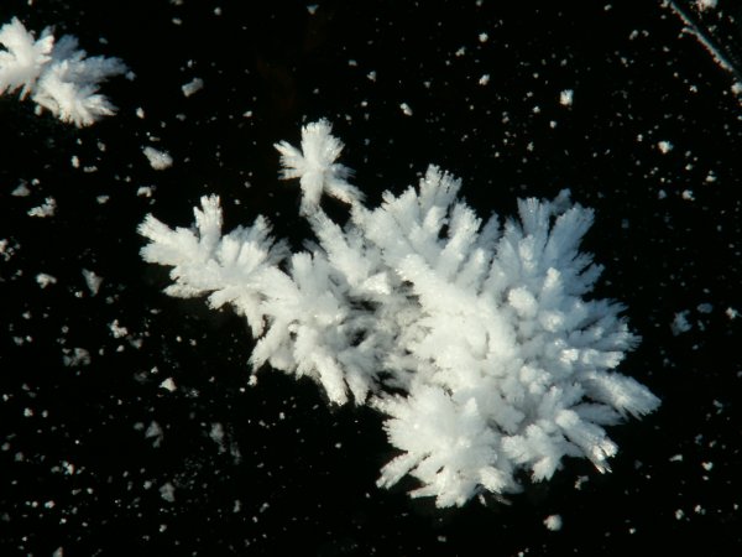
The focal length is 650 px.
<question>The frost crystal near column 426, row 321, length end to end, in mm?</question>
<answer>60 mm.</answer>
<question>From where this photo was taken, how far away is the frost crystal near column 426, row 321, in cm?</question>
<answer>7.3 cm.</answer>
